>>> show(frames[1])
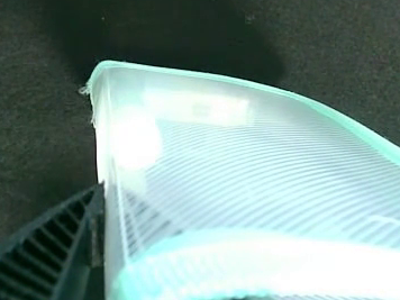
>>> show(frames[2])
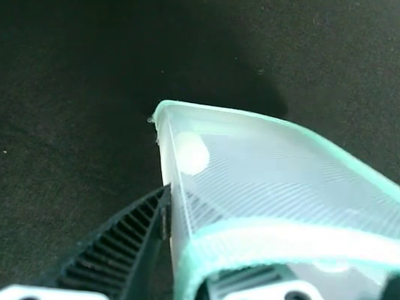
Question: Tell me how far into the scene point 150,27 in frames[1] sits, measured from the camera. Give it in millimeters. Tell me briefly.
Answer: I'd estimate 224 mm.

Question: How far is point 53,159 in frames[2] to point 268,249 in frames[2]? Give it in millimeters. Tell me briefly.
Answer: About 173 mm apart.

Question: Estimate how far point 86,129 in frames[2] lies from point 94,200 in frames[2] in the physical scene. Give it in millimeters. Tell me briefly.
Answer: I'd say 50 mm.

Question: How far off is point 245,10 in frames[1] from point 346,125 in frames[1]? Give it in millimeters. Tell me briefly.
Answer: I'd say 74 mm.

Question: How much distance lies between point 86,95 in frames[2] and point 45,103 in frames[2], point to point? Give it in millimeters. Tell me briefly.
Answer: My estimate is 25 mm.

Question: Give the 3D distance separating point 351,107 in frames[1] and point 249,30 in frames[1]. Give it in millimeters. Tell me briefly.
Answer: Roughly 65 mm in a straight line.

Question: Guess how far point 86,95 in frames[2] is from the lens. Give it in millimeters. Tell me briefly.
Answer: I'd say 217 mm.

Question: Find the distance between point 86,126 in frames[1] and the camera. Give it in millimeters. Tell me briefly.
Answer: Roughly 228 mm.

